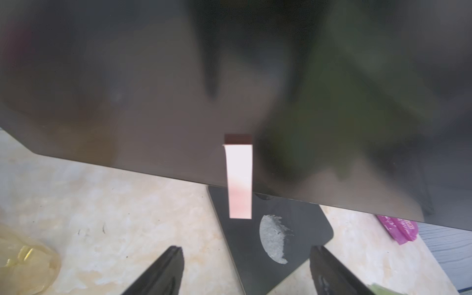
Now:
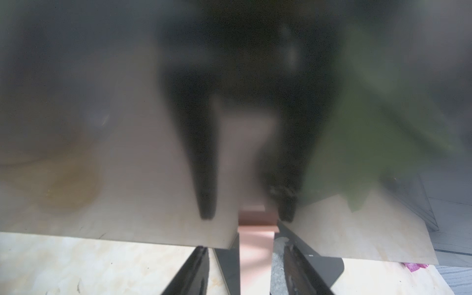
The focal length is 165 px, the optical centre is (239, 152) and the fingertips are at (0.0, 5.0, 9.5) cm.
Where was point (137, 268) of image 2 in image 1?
[150, 219]
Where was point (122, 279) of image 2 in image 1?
[137, 226]
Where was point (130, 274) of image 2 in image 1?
[144, 223]
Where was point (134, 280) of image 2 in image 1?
[147, 228]
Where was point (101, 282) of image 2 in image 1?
[121, 227]
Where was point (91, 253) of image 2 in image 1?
[112, 205]
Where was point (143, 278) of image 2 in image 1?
[155, 227]
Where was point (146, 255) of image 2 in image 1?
[157, 209]
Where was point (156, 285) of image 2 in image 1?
[166, 233]
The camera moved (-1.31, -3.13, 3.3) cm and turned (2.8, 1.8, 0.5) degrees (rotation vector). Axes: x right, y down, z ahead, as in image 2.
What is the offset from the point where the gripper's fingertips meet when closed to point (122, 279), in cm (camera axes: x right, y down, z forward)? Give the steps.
In image 1: (137, 226)
Lens distortion: small
With the camera's turn undone = (137, 226) rotated by (-2.8, -1.8, -0.5) degrees = (128, 239)
Disparity in y = 239 - 279 = -40 px
Pixels from centre = 239 - 152 = 87 px
Depth = (focal length * move down - pixels from centre * move ahead) / disparity = (165 * (-3.13) - 87 * 3.3) / (-40) = (-516.45 - 287.1) / (-40) = -803.55 / (-40) = 20.1 cm
Right of the camera ≈ -14.4 cm
Down from the camera ≈ 14.4 cm
From the fingertips = (right, down, depth) - fingertips = (-14.4, 14.4, 20.1) - (0.0, 5.0, 9.5) = (-14.4, 9.4, 10.6) cm
Between the fingers? no
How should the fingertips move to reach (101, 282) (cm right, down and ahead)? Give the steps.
In image 1: (121, 227)
Lens distortion: small
With the camera's turn undone = (121, 227) rotated by (-2.8, -1.8, -0.5) degrees = (111, 240)
Disparity in y = 240 - 282 = -42 px
Pixels from centre = 240 - 152 = 88 px
Depth = (focal length * move down - pixels from centre * move ahead) / disparity = (165 * (-3.13) - 88 * 3.3) / (-42) = (-516.45 - 290.4) / (-42) = -806.85 / (-42) = 19.2 cm
Right of the camera ≈ -16.1 cm
Down from the camera ≈ 14.1 cm
From the fingertips = (right, down, depth) - fingertips = (-16.1, 14.1, 19.2) - (0.0, 5.0, 9.5) = (-16.1, 9.1, 9.7) cm
Between the fingers? no
